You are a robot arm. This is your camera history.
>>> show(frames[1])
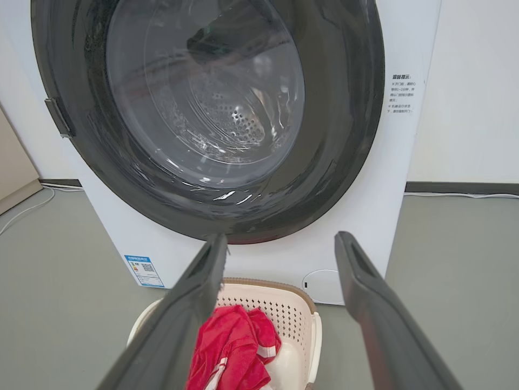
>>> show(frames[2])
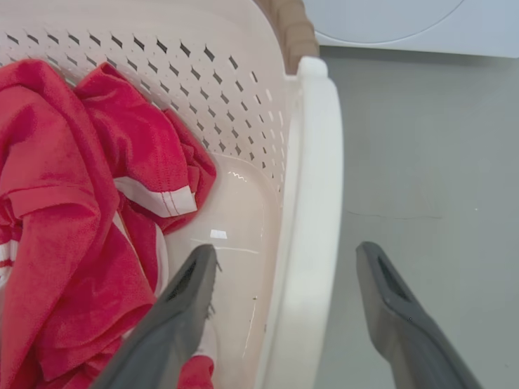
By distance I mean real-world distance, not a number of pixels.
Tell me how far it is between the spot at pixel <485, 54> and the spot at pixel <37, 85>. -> Around 26.6 centimetres
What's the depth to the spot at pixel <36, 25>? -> Around 16.9 centimetres
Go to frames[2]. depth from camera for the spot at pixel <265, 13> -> Around 12.1 centimetres
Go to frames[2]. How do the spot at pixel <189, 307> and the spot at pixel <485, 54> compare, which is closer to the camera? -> The spot at pixel <189, 307>
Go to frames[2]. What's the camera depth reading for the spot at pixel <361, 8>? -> Around 19.9 centimetres
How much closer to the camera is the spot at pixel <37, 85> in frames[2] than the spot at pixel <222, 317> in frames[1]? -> 33.0 centimetres
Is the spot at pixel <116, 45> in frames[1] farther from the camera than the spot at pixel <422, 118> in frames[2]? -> Yes
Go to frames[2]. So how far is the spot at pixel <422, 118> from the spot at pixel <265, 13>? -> Around 16.0 centimetres
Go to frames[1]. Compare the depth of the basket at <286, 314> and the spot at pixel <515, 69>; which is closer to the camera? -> The basket at <286, 314>
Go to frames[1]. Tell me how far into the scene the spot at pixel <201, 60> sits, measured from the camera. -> Around 40.1 centimetres
